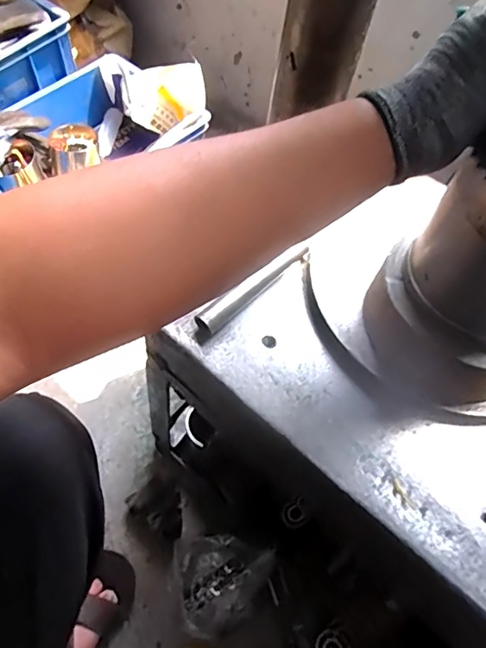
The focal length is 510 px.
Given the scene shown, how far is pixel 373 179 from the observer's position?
0.316 meters

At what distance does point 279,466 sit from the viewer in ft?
2.581

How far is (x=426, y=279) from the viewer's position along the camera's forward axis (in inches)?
16.80

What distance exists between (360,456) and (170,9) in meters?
1.208

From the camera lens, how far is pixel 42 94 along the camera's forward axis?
3.012 ft

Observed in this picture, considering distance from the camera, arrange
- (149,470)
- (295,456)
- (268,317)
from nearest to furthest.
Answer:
1. (268,317)
2. (295,456)
3. (149,470)

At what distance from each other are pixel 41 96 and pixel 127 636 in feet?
3.014

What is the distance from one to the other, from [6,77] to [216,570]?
87.8 cm

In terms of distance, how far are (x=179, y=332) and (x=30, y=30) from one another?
71.8cm

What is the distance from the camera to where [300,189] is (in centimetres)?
29.2

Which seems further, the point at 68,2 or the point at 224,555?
the point at 68,2

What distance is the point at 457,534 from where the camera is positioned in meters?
0.466

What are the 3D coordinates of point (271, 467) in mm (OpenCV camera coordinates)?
(36, 199, 791)

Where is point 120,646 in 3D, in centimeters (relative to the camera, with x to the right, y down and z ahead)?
(-17.6, 44.1, 78.6)

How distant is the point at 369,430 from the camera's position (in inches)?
19.46

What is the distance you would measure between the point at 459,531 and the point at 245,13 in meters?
1.132

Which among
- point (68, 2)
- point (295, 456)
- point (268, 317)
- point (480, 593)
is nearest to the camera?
point (480, 593)

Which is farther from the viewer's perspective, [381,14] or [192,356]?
[381,14]

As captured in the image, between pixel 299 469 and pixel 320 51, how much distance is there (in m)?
0.575

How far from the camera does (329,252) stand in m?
0.573

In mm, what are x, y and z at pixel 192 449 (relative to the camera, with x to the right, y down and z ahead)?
(-90, 208, 917)

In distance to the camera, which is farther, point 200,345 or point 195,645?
point 195,645

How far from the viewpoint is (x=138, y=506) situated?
2.677ft
